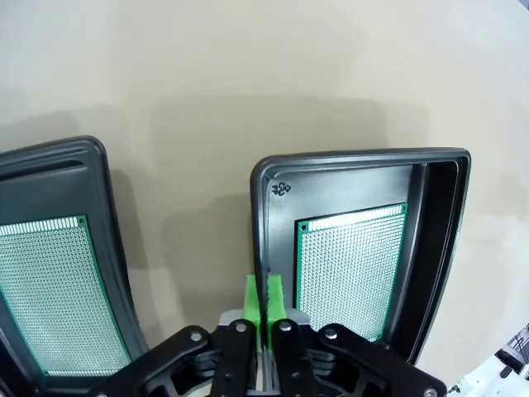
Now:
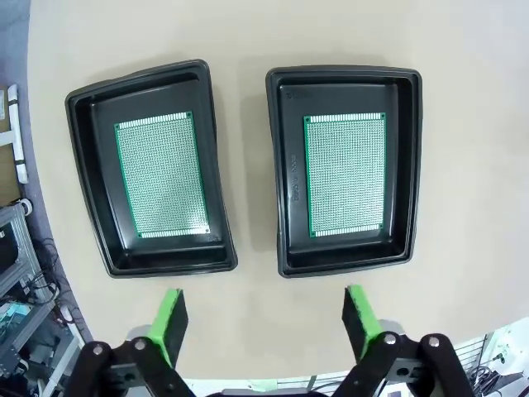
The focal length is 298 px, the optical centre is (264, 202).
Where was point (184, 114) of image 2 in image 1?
[74, 220]
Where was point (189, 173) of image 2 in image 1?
[94, 305]
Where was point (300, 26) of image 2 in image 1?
[262, 71]
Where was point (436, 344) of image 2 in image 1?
on the gripper
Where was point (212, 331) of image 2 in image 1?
out of view
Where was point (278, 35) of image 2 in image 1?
[225, 85]
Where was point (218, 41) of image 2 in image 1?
[124, 94]
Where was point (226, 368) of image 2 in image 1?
out of view
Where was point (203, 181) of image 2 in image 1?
[116, 316]
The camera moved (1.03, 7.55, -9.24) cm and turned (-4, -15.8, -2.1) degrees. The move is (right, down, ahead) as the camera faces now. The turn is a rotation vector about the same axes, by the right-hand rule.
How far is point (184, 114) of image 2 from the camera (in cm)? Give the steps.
Same point in image 1: (74, 220)
Lens distortion: too large to triangulate
Depth ≈ 25.4 cm
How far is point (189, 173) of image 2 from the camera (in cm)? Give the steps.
Same point in image 1: (94, 305)
Lens distortion: too large to triangulate
Depth ≈ 27.2 cm
